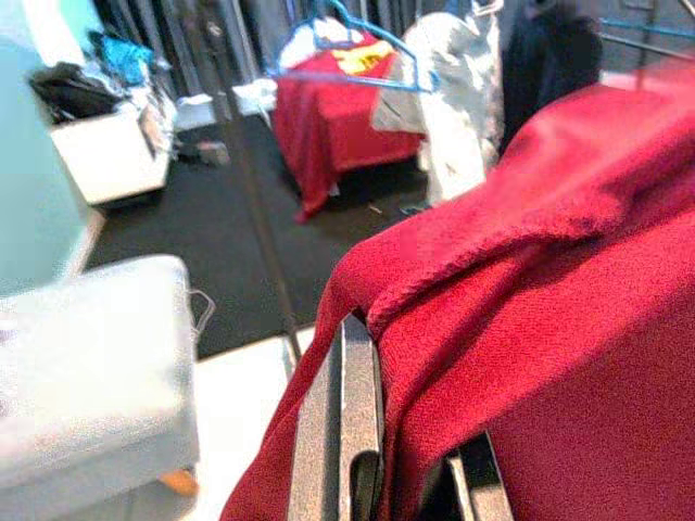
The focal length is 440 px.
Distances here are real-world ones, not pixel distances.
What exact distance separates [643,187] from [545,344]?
0.04 meters

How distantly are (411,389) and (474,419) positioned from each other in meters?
0.01

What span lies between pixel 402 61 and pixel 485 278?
571mm

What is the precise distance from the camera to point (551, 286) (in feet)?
0.25

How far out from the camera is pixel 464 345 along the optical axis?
7.6 centimetres

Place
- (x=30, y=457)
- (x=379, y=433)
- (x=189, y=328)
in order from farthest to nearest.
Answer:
(x=189, y=328) → (x=30, y=457) → (x=379, y=433)

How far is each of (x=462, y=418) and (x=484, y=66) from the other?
0.71m

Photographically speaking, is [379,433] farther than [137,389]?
No

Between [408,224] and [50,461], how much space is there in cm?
75.8

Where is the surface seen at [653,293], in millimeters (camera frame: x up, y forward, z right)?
(-5, 68, 47)

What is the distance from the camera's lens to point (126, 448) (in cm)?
69.8

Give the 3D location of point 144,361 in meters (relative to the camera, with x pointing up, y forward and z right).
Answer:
(-0.172, 0.729, -0.344)

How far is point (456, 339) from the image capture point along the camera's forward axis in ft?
0.25

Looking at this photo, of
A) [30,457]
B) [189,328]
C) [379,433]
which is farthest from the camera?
[189,328]

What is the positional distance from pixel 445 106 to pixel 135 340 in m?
0.64

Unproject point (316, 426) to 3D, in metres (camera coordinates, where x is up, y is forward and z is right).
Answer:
(-0.027, 0.071, -0.006)

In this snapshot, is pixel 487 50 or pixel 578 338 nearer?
pixel 578 338

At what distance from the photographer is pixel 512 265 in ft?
0.26

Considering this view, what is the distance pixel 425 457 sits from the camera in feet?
0.22

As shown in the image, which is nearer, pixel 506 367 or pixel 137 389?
pixel 506 367

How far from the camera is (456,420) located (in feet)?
0.22

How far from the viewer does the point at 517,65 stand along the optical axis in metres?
0.67

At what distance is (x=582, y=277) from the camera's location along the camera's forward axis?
7.4 cm
